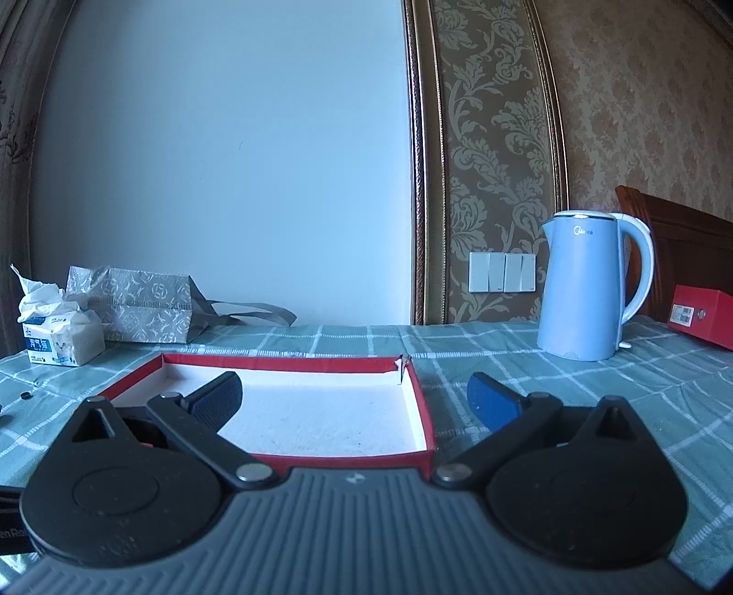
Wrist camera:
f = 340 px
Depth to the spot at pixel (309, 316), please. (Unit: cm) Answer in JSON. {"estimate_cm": 84}
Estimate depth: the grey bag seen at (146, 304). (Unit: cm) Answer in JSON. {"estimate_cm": 52}
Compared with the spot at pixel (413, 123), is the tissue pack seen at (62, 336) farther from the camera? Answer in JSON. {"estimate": false}
